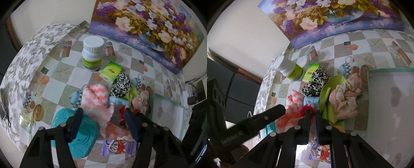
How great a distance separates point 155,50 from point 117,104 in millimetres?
351

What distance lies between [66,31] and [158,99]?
542 millimetres

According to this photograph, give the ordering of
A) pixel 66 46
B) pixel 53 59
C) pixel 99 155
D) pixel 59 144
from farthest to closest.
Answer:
pixel 66 46 > pixel 53 59 > pixel 99 155 > pixel 59 144

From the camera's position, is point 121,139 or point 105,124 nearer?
point 105,124

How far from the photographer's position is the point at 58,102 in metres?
0.196

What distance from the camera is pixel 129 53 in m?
0.312

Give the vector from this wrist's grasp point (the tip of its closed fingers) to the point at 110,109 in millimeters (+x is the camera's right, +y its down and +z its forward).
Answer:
(14, 2, 9)

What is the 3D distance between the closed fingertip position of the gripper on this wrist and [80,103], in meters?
0.100

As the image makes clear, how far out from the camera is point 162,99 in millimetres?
249

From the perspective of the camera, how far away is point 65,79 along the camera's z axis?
222 millimetres

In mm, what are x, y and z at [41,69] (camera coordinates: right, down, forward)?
(-202, -63, 197)

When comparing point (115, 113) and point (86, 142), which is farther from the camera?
point (115, 113)

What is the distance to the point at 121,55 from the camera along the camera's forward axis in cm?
29.7

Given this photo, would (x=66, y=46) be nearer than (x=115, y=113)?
No

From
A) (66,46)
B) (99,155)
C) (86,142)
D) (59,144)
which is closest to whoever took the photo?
(59,144)

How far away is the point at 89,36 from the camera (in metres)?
0.166

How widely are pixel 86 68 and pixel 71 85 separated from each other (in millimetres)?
67

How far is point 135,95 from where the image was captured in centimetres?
24.6

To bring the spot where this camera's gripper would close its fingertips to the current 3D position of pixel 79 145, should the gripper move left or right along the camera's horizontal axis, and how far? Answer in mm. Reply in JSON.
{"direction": "left", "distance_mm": 38}

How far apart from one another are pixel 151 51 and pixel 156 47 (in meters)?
0.032

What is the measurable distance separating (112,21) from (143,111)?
0.371 metres

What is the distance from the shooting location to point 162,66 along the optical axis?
0.341 metres

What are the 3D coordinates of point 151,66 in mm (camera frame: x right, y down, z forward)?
(226, -106, 312)

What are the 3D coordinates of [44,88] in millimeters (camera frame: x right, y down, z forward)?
(-178, -2, 195)

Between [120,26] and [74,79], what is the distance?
0.993 feet

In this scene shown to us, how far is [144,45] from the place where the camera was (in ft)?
1.001

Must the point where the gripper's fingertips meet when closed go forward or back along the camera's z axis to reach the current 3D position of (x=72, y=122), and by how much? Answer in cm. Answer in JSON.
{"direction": "back", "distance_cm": 5.2}
